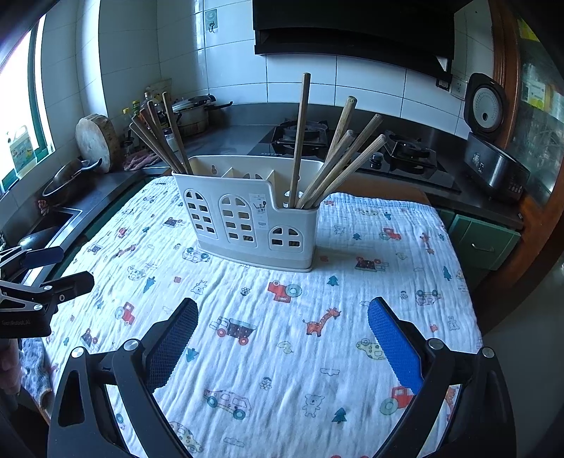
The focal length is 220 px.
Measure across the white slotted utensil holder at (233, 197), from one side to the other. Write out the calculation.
True size ≈ 15.4 cm
Opposite edges: (239, 262), (248, 156)
Apparent size = √((248 − 239)² + (262 − 156)²) = 106 px
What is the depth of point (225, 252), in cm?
32.3
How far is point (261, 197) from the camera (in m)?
0.234
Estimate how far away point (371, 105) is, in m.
0.813
